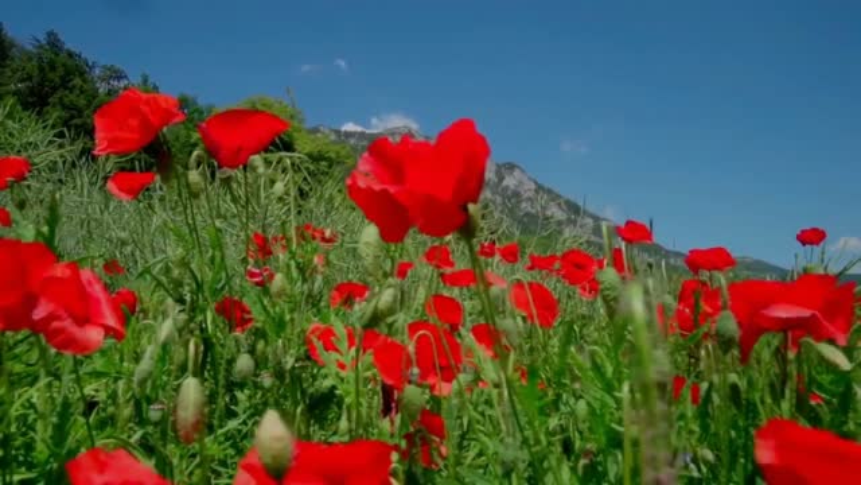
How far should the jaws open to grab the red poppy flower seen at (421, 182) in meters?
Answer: 0.057 metres
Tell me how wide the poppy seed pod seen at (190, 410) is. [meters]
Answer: 0.012 metres
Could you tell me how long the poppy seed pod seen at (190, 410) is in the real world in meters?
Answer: 0.028 metres
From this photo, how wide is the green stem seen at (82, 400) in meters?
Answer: 0.002 metres
